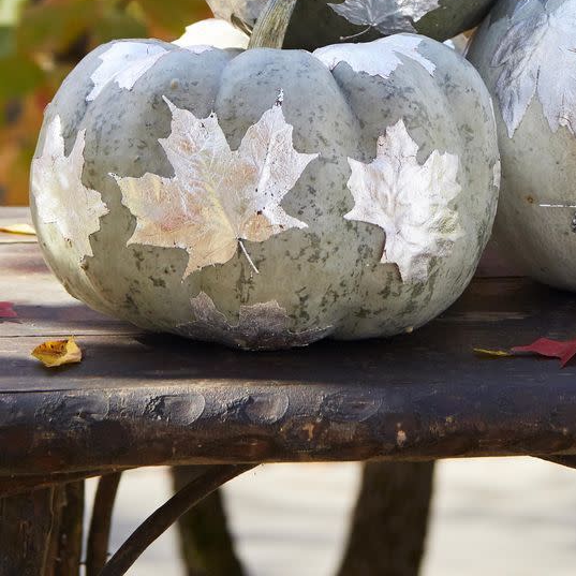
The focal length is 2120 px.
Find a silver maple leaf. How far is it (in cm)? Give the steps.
Position in the image: (217, 189)
Endpoints: (129, 238), (315, 154)
Apparent span = √((315 − 129)² + (238 − 154)²) = 204 px
Actual span ≈ 11.7 cm
Depth = focal length × actual span / apparent span = 2120 × 11.7 / 204 = 121.6 cm
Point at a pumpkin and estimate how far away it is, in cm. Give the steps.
Position in the image: (266, 186)
Endpoints: (31, 189), (498, 182)
Apparent span = √((498 − 31)² + (189 − 182)²) = 467 px
Actual span ≈ 27.2 cm
Depth = focal length × actual span / apparent span = 2120 × 27.2 / 467 = 123.5 cm
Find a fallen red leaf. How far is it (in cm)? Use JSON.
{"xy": [557, 348], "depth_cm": 121.8}
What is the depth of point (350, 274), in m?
1.224
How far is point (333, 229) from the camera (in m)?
1.215
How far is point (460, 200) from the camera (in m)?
1.262
